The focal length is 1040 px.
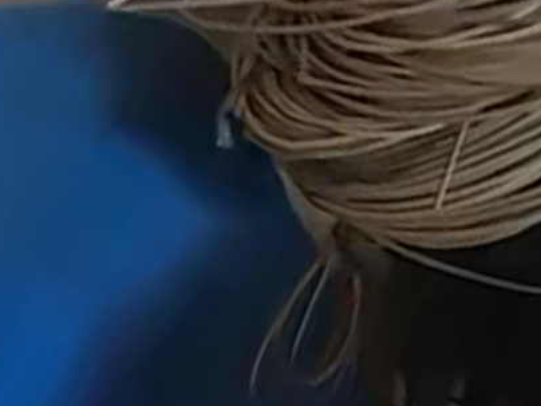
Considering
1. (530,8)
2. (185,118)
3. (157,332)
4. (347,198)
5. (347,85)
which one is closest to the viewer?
(530,8)

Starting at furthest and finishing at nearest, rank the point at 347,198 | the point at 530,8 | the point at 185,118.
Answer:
the point at 185,118 → the point at 347,198 → the point at 530,8

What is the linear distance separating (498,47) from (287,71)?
14.0 cm

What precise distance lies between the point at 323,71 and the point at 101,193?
0.404 m

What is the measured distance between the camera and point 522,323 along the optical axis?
934 millimetres

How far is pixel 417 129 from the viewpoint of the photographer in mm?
587

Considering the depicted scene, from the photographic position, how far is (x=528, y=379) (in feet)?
3.222

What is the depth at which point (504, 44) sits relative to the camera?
21.31 inches

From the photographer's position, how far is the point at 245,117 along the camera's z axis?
66.9 cm

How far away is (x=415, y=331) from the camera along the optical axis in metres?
1.006

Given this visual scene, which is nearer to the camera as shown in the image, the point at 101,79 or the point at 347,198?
the point at 347,198

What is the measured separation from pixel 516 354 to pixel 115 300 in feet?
1.243

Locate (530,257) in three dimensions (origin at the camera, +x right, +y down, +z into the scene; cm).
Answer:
(19.8, 4.2, 78.4)

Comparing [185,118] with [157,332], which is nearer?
[185,118]

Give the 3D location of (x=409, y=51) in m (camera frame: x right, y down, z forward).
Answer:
(0.075, -0.082, 0.557)

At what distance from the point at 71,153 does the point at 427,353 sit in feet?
1.275

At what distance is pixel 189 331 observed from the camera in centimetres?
100.2

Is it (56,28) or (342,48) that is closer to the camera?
(342,48)

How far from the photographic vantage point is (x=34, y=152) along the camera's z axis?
964 millimetres

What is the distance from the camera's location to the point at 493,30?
21.45 inches

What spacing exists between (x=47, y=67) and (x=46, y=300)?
228 millimetres

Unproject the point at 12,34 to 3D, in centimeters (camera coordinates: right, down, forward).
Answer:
(-22.6, -14.9, 94.1)

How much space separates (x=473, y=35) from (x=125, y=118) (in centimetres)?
45.4
